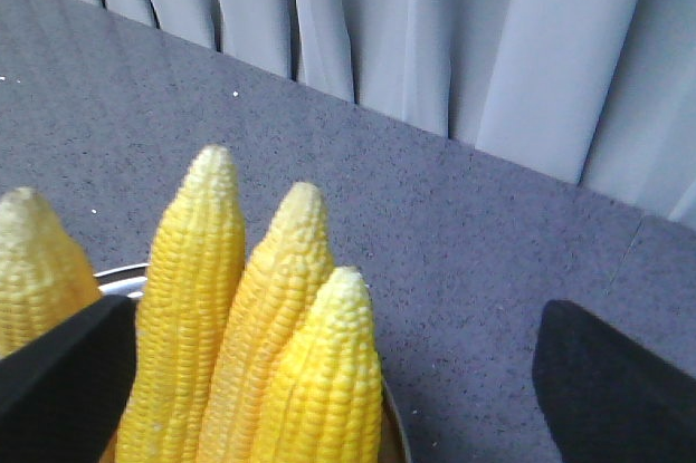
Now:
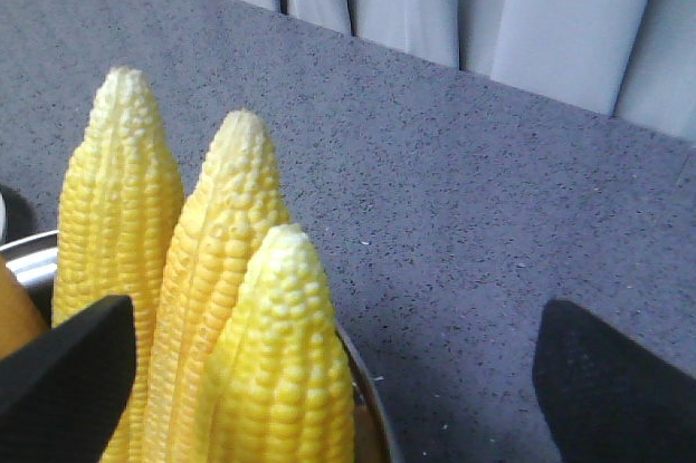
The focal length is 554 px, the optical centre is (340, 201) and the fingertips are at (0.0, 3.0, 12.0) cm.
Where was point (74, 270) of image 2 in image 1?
[161, 297]
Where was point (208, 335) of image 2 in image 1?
[270, 347]
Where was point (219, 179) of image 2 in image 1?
[287, 231]
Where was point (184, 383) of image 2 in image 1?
[247, 385]
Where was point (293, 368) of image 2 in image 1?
[347, 366]
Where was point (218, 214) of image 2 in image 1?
[284, 257]
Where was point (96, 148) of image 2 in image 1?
[190, 205]
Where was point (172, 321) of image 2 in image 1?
[241, 337]
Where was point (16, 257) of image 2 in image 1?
[105, 282]
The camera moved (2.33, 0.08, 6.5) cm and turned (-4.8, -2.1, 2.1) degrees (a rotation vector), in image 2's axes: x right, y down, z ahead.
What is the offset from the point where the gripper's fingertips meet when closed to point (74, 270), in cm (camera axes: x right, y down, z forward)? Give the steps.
In image 1: (161, 297)
Lens distortion: small
With the camera's turn undone = (161, 297) rotated by (4.8, 2.1, -2.1) degrees = (188, 255)
Shift in x = 188 - 74 = 114 px
Pixels from centre = 188 - 340 = -152 px
Depth = (focal length × move right - pixels from centre × move ahead) / shift = (554 × 2.33 - (-152) × 6.5) / 114 = (1290.82 - (-988)) / 114 = 2278.82 / 114 = 20.0 cm
Right of the camera = (x - centre x) × depth / focal length = (74 - 340) × 20.0 / 554 = -9.6 cm
Down from the camera = (y - centre y) × depth / focal length = (270 - 201) × 20.0 / 554 = 2.5 cm
Offset = (right, down, depth) - fingertips = (-9.6, 2.5, 20.0) - (0.0, 3.0, 12.0) = (-9.6, -0.5, 8.0) cm
Would closing now pinch that exact spot? no
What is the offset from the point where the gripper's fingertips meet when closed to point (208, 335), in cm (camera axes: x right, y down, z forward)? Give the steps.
In image 1: (270, 347)
Lens distortion: small
With the camera's turn undone = (270, 347) rotated by (4.8, 2.1, -2.1) degrees = (296, 300)
Shift in x = 296 - 208 = 88 px
Pixels from centre = 296 - 340 = -44 px
Depth = (focal length × move right - pixels from centre × move ahead) / shift = (554 × 2.33 - (-44) × 6.5) / 88 = (1290.82 - (-286)) / 88 = 1576.82 / 88 = 17.9 cm
Right of the camera = (x - centre x) × depth / focal length = (208 - 340) × 17.9 / 554 = -4.3 cm
Down from the camera = (y - centre y) × depth / focal length = (335 - 201) × 17.9 / 554 = 4.3 cm
Offset = (right, down, depth) - fingertips = (-4.3, 4.3, 17.9) - (0.0, 3.0, 12.0) = (-4.3, 1.3, 5.9) cm
Would closing now pinch that exact spot? no
